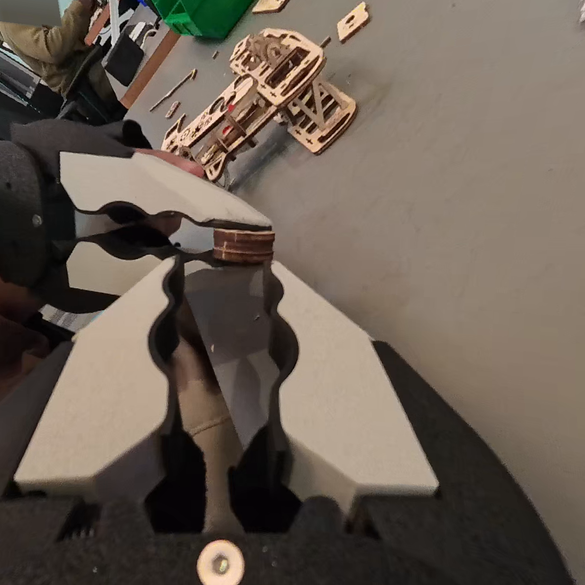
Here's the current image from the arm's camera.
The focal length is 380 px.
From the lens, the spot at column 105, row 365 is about 8.0 cm away.
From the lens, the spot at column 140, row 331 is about 9.2 cm away.
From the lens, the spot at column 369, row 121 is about 24.7 cm away.
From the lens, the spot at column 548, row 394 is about 13.0 cm away.
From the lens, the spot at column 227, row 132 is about 29.3 cm away.
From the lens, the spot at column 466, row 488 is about 6.7 cm away.
